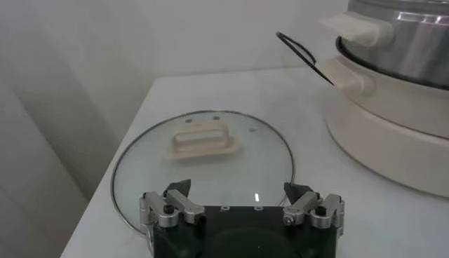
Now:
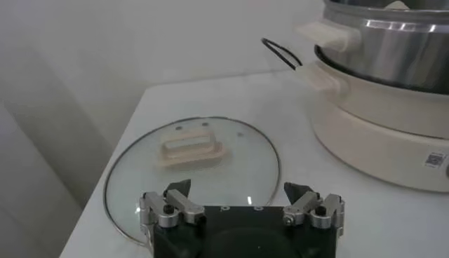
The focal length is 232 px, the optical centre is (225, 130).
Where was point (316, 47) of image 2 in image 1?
[338, 42]
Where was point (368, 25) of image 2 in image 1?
[400, 18]
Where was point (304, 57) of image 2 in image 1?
[318, 54]
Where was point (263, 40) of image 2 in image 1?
[278, 34]
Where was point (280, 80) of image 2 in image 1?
[293, 76]
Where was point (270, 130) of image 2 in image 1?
[283, 126]
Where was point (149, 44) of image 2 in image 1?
[160, 34]
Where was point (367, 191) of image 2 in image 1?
[385, 194]
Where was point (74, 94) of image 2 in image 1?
[83, 83]
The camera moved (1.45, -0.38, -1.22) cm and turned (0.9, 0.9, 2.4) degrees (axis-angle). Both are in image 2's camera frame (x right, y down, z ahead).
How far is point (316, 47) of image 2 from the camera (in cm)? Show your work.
In image 1: (338, 42)
Lens distortion: small
Corrected for the turn = (338, 42) rotated by (-0.9, -0.9, -2.4) degrees = (329, 42)
Shift in x = 329 − 316 = 13 px
Pixels from centre = 329 − 225 = 104 px
Depth = (focal length × move right − pixels from centre × move ahead) ÷ shift = (232 × 1.45 − 104 × (-1.22)) ÷ 13 = (336.4 − (-126.88)) ÷ 13 = 463.28 ÷ 13 = 35.6 cm
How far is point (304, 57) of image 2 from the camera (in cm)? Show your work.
In image 1: (318, 54)
Lens distortion: small
Corrected for the turn = (318, 54) rotated by (-0.9, -0.9, -2.4) degrees = (310, 55)
Shift in x = 310 − 304 = 6 px, too small to triangulate
Depth ≈ 64.2 cm
